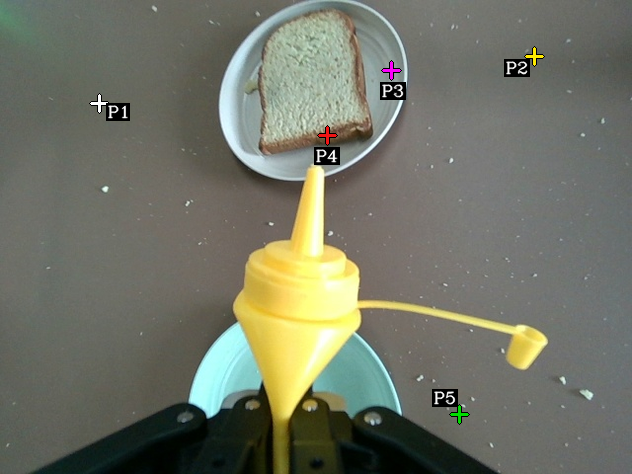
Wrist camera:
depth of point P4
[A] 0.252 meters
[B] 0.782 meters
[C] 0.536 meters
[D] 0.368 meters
[D] 0.368 meters
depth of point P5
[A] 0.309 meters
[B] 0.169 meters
[A] 0.309 meters
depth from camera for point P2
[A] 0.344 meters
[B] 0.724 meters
[A] 0.344 meters
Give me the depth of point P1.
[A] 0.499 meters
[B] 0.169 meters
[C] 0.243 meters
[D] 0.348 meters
[A] 0.499 meters
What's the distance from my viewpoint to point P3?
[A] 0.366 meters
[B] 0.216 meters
[A] 0.366 meters
